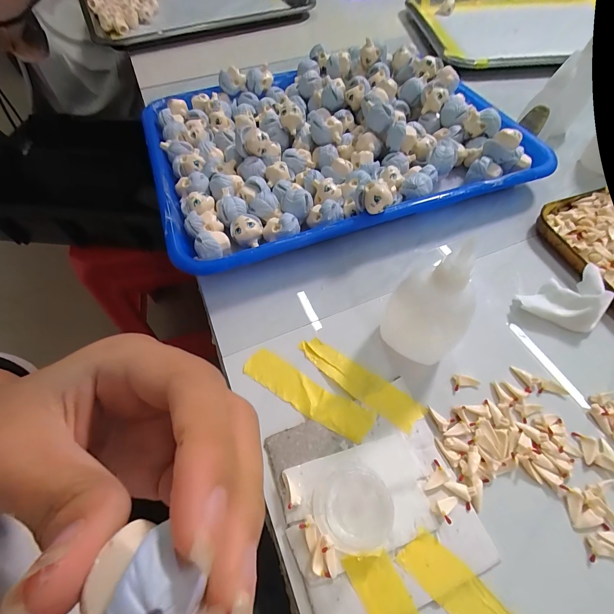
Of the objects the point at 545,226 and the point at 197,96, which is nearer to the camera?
the point at 545,226

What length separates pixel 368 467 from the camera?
158mm

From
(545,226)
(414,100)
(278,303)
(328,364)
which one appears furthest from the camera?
(414,100)

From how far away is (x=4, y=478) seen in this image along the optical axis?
0.080m

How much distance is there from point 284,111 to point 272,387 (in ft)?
0.769

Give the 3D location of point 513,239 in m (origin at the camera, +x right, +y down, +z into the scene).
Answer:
(0.170, -0.055, 0.253)

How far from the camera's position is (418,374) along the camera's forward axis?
191 millimetres

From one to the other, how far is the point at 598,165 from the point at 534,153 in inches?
3.64

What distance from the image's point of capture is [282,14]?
49.4 centimetres

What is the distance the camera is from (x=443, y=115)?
0.291 metres

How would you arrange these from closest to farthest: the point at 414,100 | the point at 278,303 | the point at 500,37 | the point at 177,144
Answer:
1. the point at 278,303
2. the point at 177,144
3. the point at 414,100
4. the point at 500,37

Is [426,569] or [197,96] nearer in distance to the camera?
[426,569]

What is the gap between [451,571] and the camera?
142mm

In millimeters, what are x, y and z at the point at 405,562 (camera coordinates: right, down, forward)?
(46, 120, 142)

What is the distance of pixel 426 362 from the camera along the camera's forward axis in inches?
7.56

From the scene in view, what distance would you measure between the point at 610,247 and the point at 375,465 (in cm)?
23.9

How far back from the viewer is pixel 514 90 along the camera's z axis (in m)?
0.408

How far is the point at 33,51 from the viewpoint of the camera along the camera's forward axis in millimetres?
623

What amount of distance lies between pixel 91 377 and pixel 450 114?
0.340 metres

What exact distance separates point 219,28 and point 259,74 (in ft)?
0.815

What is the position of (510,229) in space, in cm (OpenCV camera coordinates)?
(17.1, -6.5, 25.8)

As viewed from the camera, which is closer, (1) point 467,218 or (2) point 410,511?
(2) point 410,511

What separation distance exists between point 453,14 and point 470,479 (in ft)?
2.227
